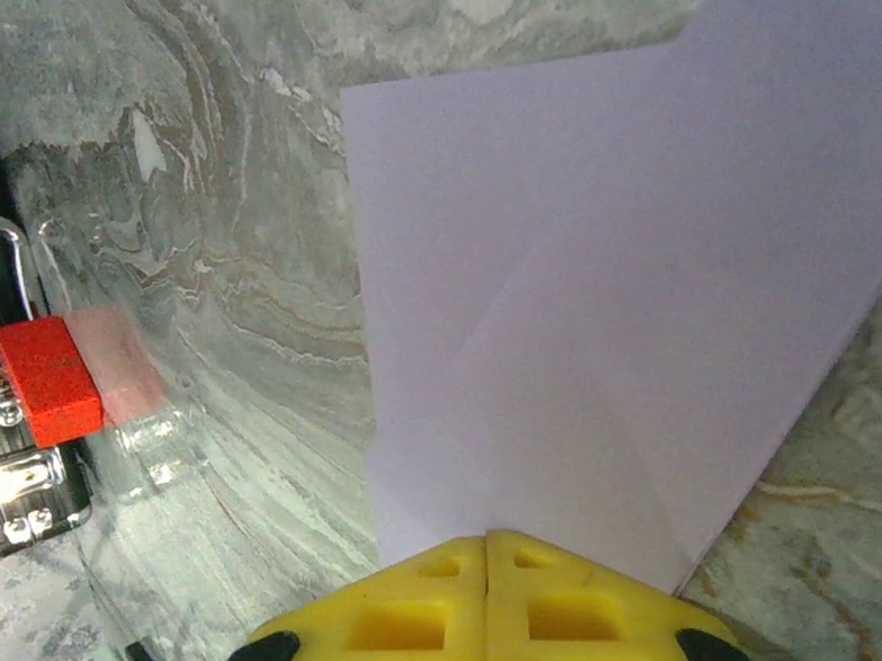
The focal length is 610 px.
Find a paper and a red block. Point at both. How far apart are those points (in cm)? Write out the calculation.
Paper: at (627, 252), depth ≈ 6.3 cm
Red block: at (60, 398), depth ≈ 29.6 cm
Offset in the image plane ≈ 22.5 cm
Depth offset = 29.6 - 6.3 = 23.3 cm
Total distance = √(offset in the image plane² + depth offset²) = √(22.5² + 23.3²) = 32.4 cm
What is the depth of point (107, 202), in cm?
20.2
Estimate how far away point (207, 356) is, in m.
0.169
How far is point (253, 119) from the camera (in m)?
0.114
